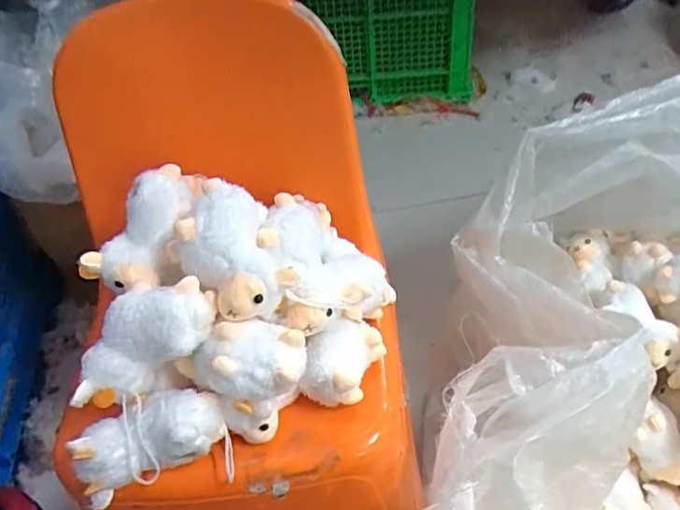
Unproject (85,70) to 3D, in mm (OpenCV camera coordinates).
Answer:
(-290, -210, 664)

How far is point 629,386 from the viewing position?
54.8 centimetres

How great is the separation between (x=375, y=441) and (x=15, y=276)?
0.776 m

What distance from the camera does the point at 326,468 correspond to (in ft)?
1.633

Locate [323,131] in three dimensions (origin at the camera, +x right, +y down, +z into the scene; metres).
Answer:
(-0.017, -0.125, 0.590)

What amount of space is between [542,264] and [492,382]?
240mm

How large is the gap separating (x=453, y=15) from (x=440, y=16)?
3.0 centimetres

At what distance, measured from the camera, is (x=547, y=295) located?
68.4 cm

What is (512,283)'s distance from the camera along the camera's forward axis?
72.8 cm

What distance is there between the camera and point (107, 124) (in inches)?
31.32

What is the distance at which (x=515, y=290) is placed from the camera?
0.727 meters

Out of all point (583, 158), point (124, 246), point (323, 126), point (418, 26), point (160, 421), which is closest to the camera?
point (160, 421)

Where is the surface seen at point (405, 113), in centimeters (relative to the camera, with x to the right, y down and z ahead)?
(16.2, -34.8, 143.5)

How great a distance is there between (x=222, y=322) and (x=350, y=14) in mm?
1035

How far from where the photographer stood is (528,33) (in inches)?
55.92

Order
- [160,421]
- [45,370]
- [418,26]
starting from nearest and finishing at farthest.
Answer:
[160,421] → [45,370] → [418,26]

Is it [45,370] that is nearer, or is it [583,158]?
[583,158]

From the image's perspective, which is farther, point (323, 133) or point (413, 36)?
point (413, 36)

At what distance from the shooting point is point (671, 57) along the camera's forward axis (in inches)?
54.97

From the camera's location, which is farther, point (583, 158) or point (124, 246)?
point (583, 158)

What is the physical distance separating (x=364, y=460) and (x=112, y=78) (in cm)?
45.8

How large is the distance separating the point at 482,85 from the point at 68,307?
1052 mm

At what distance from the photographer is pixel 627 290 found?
75.0cm
